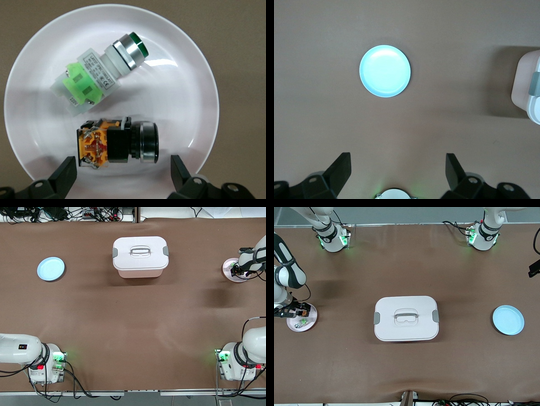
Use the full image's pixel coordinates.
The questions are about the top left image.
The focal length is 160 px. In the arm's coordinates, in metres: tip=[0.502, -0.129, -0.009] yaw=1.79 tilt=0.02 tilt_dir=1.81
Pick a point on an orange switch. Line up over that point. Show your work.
Orange switch: at (118, 143)
Spot straight below the gripper: (123, 158)
Error right in the image ≈ -0.003 m
Error up in the image ≈ 0.028 m
Image right, in the arm's axes = (cos(yaw), sin(yaw)) = (cos(1.79), sin(1.79)) = (-0.217, 0.976)
Image up, in the arm's axes = (-sin(yaw), cos(yaw)) = (-0.976, -0.217)
Move = error right · image right + error up · image up = -0.003 · (-0.217, 0.976) + 0.028 · (-0.976, -0.217) = (-0.027, -0.009) m
Target = tip + move = (0.502, -0.129) + (-0.027, -0.009) = (0.475, -0.138) m
Length of the move = √((-0.027)² + (-0.009)²) = 0.028 m
Already lined up (within 0.02 m)? 0.028 ≥ 0.02, so no
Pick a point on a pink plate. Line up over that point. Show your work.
Pink plate: at (187, 70)
Spot straight below the gripper: (123, 158)
Error right in the image ≈ 0.059 m
Error up in the image ≈ 0.087 m
Image right, in the arm's axes = (cos(yaw), sin(yaw)) = (cos(1.79), sin(1.79)) = (-0.217, 0.976)
Image up, in the arm's axes = (-sin(yaw), cos(yaw)) = (-0.976, -0.217)
Move = error right · image right + error up · image up = 0.059 · (-0.217, 0.976) + 0.087 · (-0.976, -0.217) = (-0.098, 0.039) m
Target = tip + move = (0.502, -0.129) + (-0.098, 0.039) = (0.404, -0.090) m
Length of the move = √((-0.098)² + 0.039²) = 0.105 m
Already lined up (within 0.02 m)? 0.105 ≥ 0.02, so no
